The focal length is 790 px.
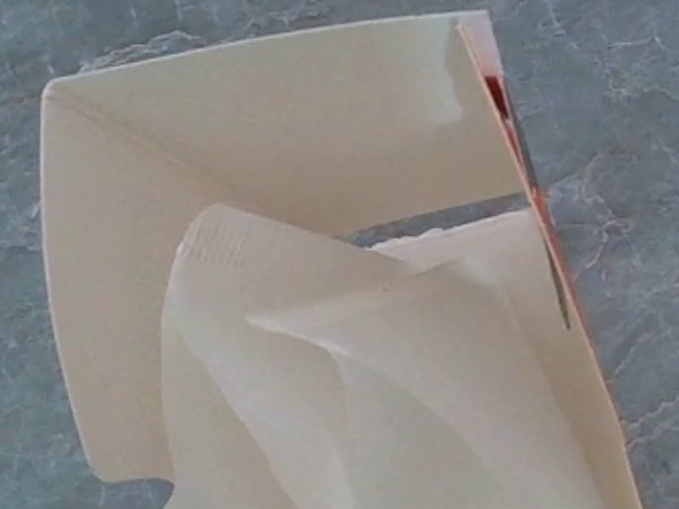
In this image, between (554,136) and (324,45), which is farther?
(554,136)

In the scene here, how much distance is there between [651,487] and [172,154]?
0.494ft

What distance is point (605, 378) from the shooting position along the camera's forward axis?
20.0 cm

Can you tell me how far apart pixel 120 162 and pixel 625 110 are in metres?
0.155

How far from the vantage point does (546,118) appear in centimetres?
21.6

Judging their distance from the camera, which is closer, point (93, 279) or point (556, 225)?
point (93, 279)

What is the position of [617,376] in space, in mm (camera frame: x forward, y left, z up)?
(200, -73, -32)

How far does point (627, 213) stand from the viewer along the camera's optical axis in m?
0.208

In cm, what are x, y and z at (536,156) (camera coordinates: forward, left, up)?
(21.5, -5.4, 2.7)

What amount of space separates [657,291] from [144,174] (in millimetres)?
147

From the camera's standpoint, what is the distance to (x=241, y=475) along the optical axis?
11.4 cm

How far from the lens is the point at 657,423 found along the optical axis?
196mm

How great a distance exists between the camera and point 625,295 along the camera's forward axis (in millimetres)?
204

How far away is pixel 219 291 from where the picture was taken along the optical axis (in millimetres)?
112

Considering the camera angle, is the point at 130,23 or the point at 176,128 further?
the point at 130,23

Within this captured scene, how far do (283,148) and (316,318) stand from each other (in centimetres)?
2.5

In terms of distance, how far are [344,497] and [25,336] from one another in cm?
14.3

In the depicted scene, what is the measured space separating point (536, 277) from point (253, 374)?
0.354 ft

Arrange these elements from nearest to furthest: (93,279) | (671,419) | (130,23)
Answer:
1. (93,279)
2. (671,419)
3. (130,23)

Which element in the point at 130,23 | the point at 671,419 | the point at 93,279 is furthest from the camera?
the point at 130,23

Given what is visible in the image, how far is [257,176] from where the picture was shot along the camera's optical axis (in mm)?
121

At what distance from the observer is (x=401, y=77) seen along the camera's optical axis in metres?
0.104

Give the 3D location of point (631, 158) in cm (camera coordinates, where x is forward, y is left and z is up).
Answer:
(21.1, -7.9, 2.6)
